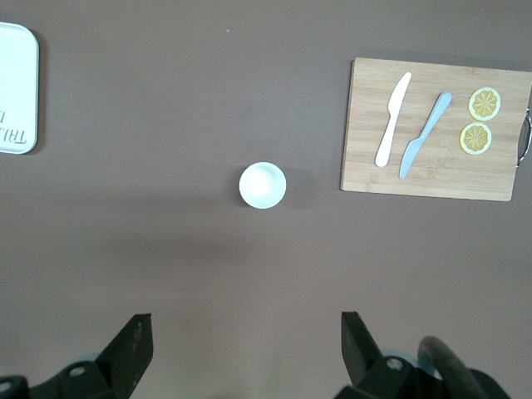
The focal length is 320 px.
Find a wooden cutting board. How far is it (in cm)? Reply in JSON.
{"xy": [444, 170], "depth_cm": 60.4}
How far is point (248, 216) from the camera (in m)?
0.62
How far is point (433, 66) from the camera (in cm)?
57.8
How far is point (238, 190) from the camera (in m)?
0.61
